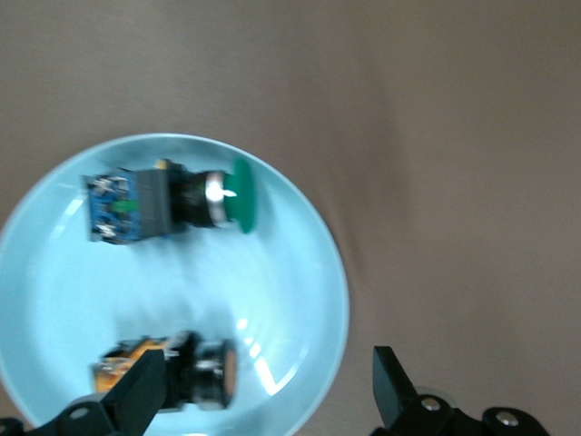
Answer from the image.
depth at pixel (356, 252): 20.2 centimeters
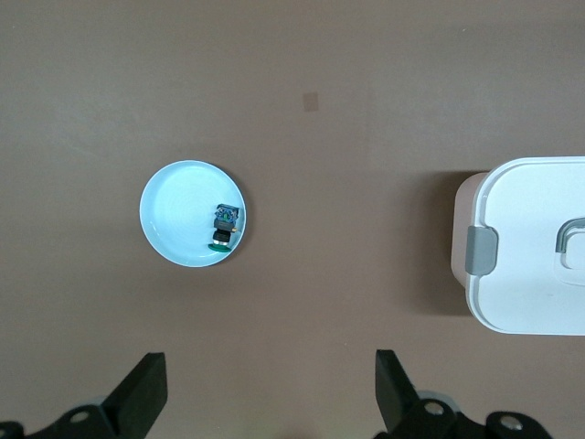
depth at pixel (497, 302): 46.5 centimeters
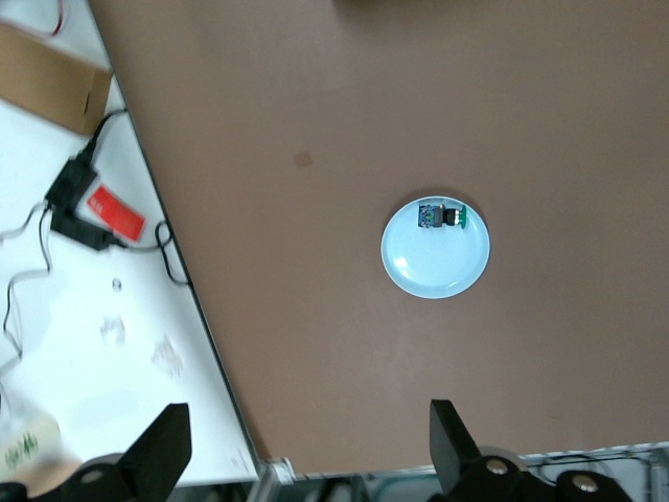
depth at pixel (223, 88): 68.1 centimeters
